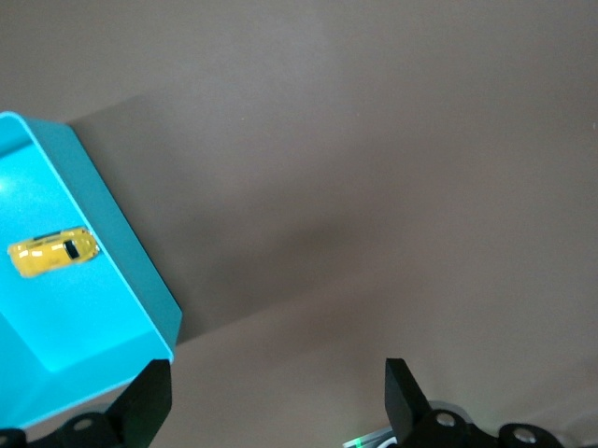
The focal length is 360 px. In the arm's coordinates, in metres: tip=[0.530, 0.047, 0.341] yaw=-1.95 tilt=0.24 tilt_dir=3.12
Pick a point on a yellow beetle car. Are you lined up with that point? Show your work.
Yellow beetle car: pixel (42, 254)
Going straight down, the gripper lands at: (272, 196)
Error right in the image ~ -0.292 m
Error up in the image ~ -0.055 m
Image right, in the arm's axes = (cos(yaw), sin(yaw)) = (cos(-1.95), sin(-1.95)) = (-0.370, -0.929)
Image up, in the arm's axes = (-sin(yaw), cos(yaw)) = (0.929, -0.370)
Move = error right * image right + error up * image up = -0.292 * (-0.370, -0.929) + (-0.055) * (0.929, -0.370) = (0.057, 0.292) m
Target = tip + move = (0.530, 0.047) + (0.057, 0.292) = (0.587, 0.339) m
Distance to move = sqrt(0.057**2 + 0.292**2) = 0.298 m
Lined up (within 0.02 m)? 0.298 >= 0.02, so no
